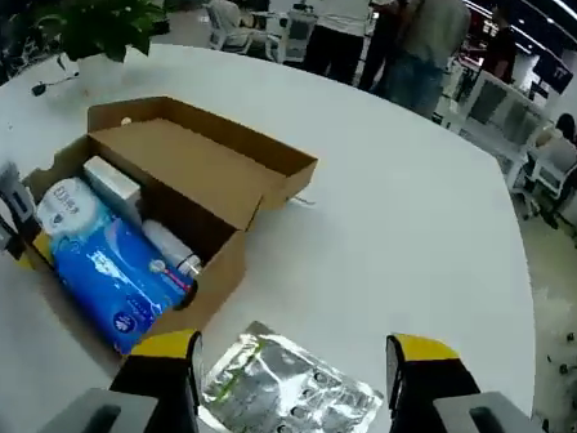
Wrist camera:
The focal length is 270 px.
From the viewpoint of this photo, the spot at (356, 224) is 39.1 cm away.
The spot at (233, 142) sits 38.2 cm from the camera.
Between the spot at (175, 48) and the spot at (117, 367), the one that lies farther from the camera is the spot at (175, 48).
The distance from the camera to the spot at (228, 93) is 65.2 cm.
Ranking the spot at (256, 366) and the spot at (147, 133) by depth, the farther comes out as the spot at (147, 133).
